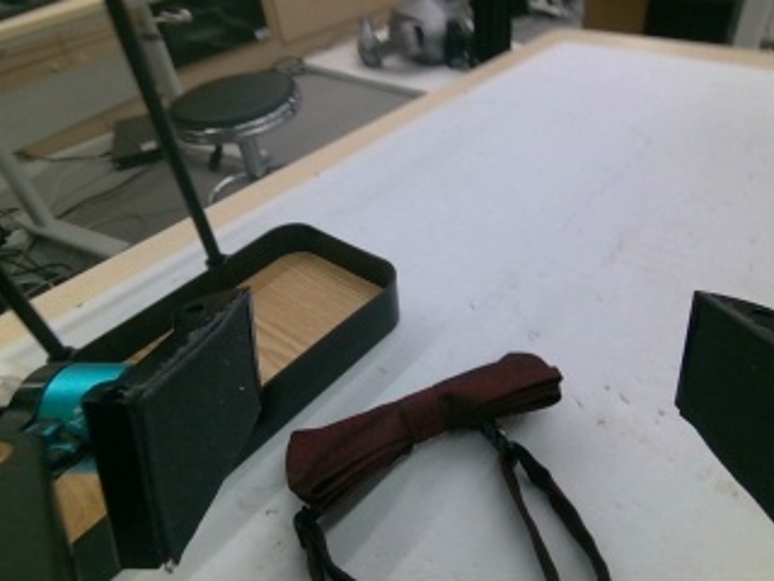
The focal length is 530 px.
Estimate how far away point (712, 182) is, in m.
0.373
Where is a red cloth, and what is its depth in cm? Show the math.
Position in the image: (339, 453)
Endpoints: (289, 480), (544, 363)
Apparent span = sqrt((544 - 289)^2 + (480 - 363)^2) = 281 px
Real span: about 11.5 cm
Depth = focal length * real span / apparent span = 530 * 11.5 / 281 = 21.7 cm
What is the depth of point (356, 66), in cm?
251.4
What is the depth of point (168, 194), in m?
1.790
